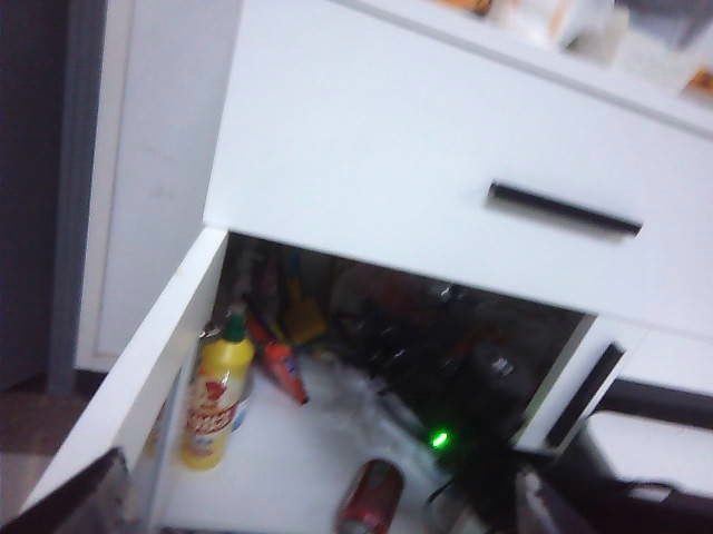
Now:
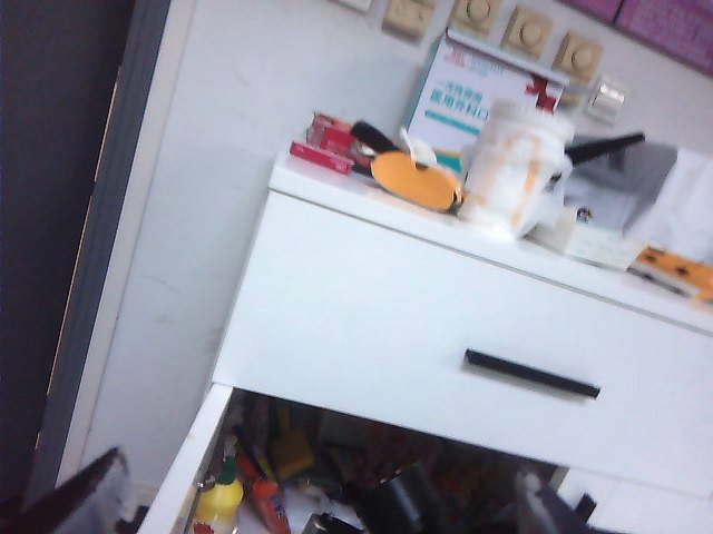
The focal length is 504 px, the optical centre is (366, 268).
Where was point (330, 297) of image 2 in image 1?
[330, 119]
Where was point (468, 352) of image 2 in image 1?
[494, 185]
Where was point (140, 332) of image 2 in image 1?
[140, 207]
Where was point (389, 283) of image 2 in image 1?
[401, 99]
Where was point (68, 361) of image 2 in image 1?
[69, 238]
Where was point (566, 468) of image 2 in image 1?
[594, 316]
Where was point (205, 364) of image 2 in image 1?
hidden
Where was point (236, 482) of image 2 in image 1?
[246, 342]
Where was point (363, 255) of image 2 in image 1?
[369, 61]
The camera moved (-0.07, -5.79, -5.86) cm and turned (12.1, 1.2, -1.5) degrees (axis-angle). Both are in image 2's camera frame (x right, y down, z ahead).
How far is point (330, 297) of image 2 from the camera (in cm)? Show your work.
In image 1: (330, 119)
Lens distortion: small
With the camera's turn undone = (330, 119) rotated by (-12.1, -1.2, 1.5) degrees = (323, 228)
Disparity in y = 228 − 297 = -69 px
Pixels from centre = 228 − 268 = -40 px
Depth = (focal length × move down − pixels from centre × move ahead) ÷ disparity = (504 × (-5.79) − (-40) × (-5.86)) ÷ (-69) = (-2918.16 − 234.4) ÷ (-69) = -3152.56 ÷ (-69) = 45.7 cm
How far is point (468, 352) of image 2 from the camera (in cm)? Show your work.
In image 1: (494, 185)
Lens distortion: small
With the camera's turn undone = (494, 185) rotated by (-12.1, -1.2, 1.5) degrees = (482, 296)
Disparity in y = 296 − 352 = -56 px
Pixels from centre = 296 − 268 = 28 px
Depth = (focal length × move down − pixels from centre × move ahead) ÷ disparity = (504 × (-5.79) − 28 × (-5.86)) ÷ (-56) = (-2918.16 − (-164.08)) ÷ (-56) = -2754.08 ÷ (-56) = 49.2 cm
